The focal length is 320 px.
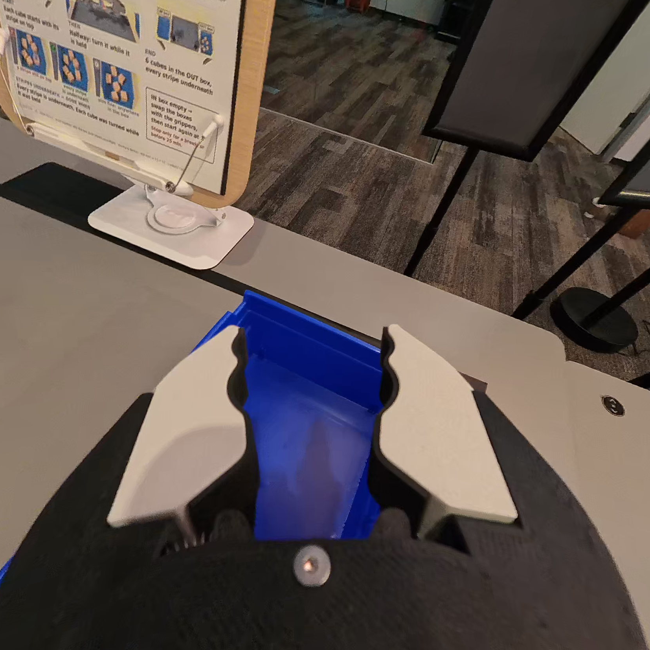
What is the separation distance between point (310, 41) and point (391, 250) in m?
3.847

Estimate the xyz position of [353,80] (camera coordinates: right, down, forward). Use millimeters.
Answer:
(286, -2501, 3464)

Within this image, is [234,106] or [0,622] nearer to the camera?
[0,622]

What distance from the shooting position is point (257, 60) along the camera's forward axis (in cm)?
31.0

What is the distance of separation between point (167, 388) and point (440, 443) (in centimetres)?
7.6

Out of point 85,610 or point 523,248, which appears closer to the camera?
point 85,610

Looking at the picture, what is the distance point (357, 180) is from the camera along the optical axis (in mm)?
2203

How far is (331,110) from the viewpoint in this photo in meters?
2.884

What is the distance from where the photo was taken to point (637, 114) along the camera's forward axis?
2.974 metres

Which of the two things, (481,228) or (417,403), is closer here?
(417,403)

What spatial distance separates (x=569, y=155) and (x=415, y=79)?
1889 millimetres

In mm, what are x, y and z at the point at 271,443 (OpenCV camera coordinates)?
(-60, 134, 342)

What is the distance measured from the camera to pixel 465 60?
60.2 cm

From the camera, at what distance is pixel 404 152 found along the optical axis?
2586 millimetres

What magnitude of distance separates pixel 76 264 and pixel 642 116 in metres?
4.282

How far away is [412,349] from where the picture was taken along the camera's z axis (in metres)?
0.111

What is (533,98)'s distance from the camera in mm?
636

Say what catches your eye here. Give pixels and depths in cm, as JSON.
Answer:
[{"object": "white stand", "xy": [171, 236], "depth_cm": 51.2}]
